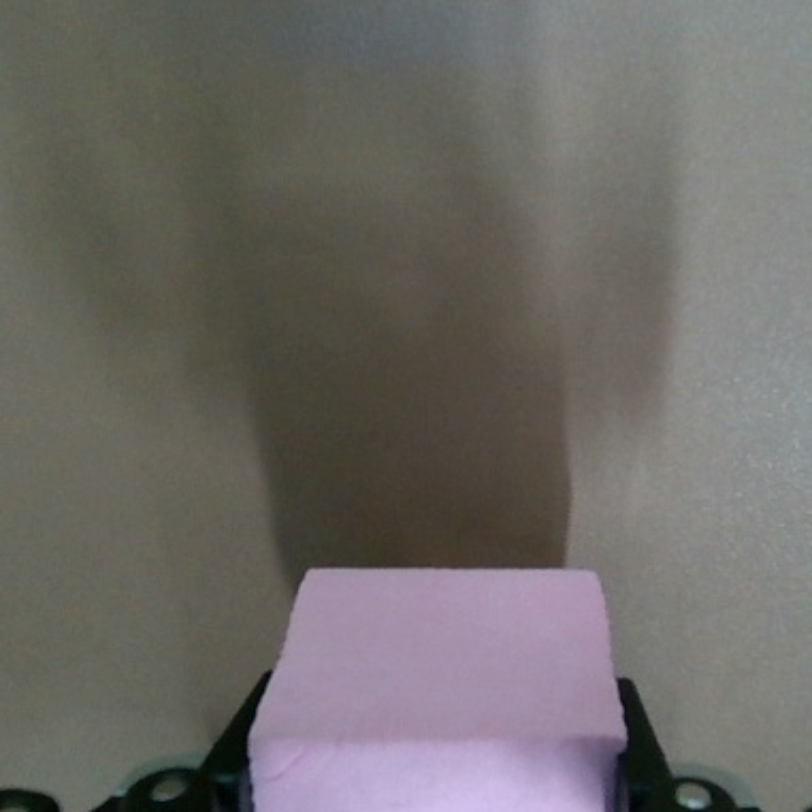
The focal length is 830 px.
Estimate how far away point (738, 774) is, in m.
0.217
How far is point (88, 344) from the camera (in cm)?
19.7
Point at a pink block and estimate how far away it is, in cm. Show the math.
Position in the image: (440, 736)
Edge pixels: (250, 751), (619, 751)
Apparent size = 619 − 250 = 369 px
Physical size ≈ 5.4 cm
Depth = focal length × physical size ÷ apparent size = 830 × 5.4 ÷ 369 = 12.1 cm
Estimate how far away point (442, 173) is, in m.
0.173
